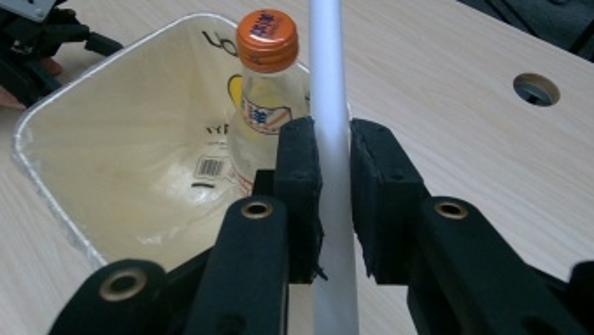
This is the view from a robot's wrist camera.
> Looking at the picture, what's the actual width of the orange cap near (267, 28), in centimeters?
The orange cap near (267, 28): about 2.6cm.
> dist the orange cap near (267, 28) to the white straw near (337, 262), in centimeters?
Roughly 10.9cm in a straight line.
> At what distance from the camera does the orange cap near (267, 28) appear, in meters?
Somewhere near 0.167m.
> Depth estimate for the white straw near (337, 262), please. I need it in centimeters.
I'd say 9.0cm.
